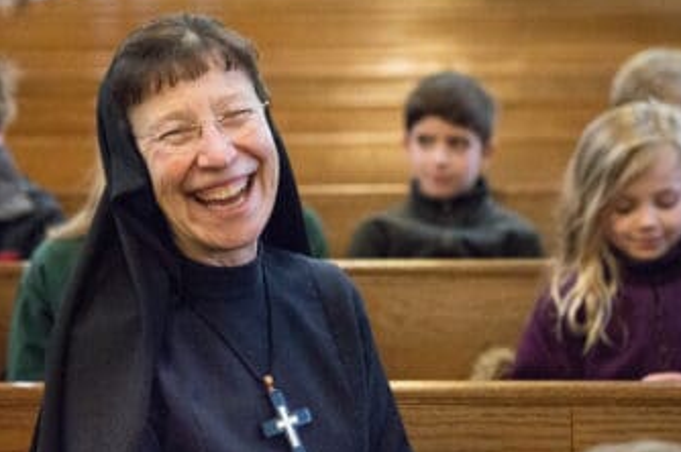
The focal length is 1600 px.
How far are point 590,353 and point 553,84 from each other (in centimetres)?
352

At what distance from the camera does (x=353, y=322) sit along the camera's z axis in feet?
7.30

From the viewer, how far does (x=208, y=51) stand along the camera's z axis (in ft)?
6.96

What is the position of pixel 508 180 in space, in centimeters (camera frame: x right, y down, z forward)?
(57, -15, 542)

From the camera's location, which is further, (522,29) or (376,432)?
(522,29)

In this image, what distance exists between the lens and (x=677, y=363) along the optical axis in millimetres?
3189

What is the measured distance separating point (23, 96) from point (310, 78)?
1200 millimetres

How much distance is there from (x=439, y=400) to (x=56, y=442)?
0.80 metres

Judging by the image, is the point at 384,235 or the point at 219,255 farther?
the point at 384,235

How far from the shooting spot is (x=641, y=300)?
3.24 metres

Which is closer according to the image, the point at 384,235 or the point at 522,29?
the point at 384,235

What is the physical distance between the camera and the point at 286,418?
6.90 ft

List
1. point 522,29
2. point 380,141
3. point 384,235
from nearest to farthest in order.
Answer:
point 384,235 → point 380,141 → point 522,29

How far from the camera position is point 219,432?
2081mm

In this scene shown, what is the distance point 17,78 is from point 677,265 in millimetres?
3827

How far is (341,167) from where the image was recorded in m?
5.48

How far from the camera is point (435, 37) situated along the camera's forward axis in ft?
27.3

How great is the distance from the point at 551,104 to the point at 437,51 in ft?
5.89

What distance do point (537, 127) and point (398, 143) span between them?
0.71m

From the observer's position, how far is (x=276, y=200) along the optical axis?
2.28m

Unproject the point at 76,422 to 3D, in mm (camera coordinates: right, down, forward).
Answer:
(-343, 256, 2080)

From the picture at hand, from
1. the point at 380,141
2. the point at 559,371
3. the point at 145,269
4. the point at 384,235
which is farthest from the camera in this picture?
the point at 380,141

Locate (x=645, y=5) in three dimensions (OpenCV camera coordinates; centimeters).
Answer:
(170, -123, 895)
